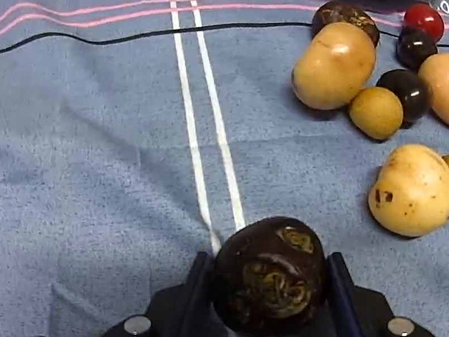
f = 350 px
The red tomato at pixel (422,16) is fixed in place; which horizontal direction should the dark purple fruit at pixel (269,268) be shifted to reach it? Right.
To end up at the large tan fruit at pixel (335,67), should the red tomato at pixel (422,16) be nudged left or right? Left.
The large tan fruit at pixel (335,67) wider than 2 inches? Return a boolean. False
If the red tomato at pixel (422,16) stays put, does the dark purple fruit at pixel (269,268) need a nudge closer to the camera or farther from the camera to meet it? Farther.
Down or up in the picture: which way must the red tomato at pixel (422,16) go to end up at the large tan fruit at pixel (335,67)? Down.
